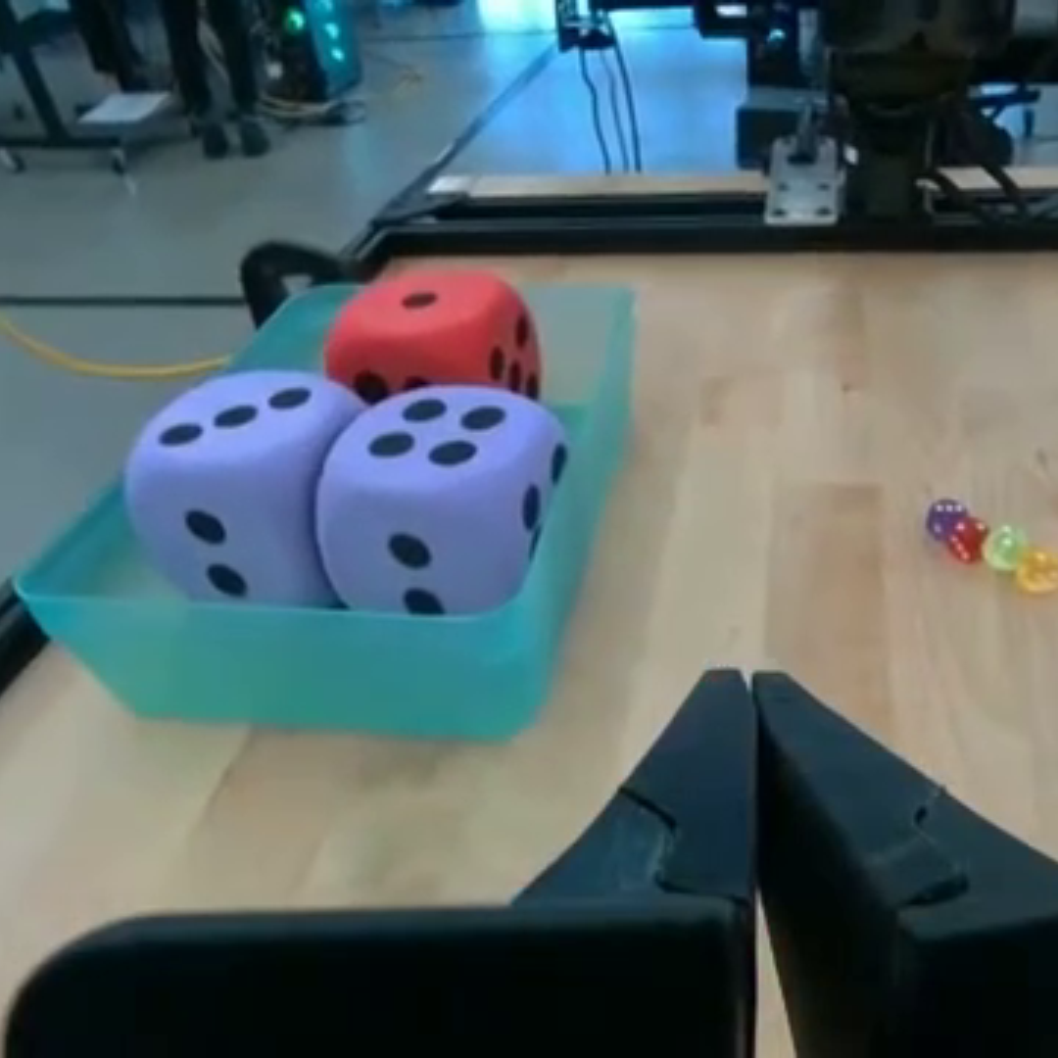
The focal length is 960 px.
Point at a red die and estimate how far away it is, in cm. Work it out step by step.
Position in the image: (436, 333)
Opposite edges: (326, 337), (534, 329)
Apparent span = sqrt((534 - 326)^2 + (337 - 329)^2) = 208 px
Actual span ≈ 9.7 cm
Depth = focal length * actual span / apparent span = 960 * 9.7 / 208 = 44.8 cm
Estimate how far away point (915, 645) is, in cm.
36.8
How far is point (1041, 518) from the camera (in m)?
0.423
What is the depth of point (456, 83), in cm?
431.6
